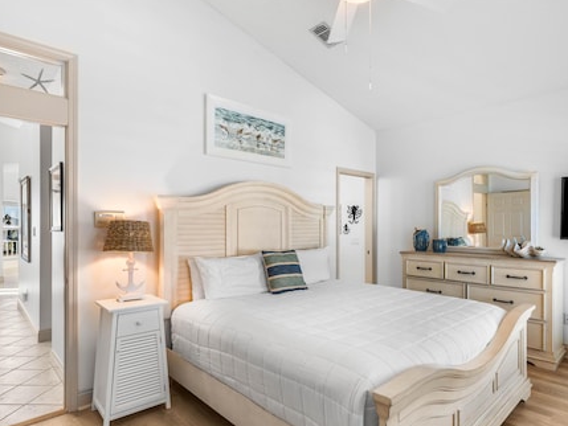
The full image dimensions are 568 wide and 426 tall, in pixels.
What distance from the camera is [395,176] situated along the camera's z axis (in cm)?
499

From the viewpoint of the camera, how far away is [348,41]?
3.58 m

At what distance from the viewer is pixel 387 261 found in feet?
16.7

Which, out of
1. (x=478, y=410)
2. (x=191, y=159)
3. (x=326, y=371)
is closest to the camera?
(x=326, y=371)

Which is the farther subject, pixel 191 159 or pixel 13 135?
pixel 13 135

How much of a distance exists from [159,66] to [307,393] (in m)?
2.81

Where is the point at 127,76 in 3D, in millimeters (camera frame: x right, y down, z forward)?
(-1208, -1061, 3029)

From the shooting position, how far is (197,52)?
346 centimetres

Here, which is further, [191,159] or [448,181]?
[448,181]

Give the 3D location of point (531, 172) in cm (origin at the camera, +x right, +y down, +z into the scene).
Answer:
(253, -41, 365)

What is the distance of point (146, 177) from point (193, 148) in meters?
0.53

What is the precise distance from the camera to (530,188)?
12.0 ft

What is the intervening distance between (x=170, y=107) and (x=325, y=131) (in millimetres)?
1976

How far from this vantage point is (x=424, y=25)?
3.11 metres

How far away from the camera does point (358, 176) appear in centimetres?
507

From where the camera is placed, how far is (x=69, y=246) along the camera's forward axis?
272 centimetres

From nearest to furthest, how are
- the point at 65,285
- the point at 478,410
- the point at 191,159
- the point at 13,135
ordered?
the point at 478,410 → the point at 65,285 → the point at 191,159 → the point at 13,135

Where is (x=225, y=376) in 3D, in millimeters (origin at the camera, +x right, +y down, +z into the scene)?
(-346, 988, 2210)

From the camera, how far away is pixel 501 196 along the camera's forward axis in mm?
3881

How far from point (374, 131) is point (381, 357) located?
4135mm

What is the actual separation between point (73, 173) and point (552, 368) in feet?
14.0

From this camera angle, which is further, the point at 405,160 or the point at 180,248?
the point at 405,160

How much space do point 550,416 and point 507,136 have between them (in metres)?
2.74
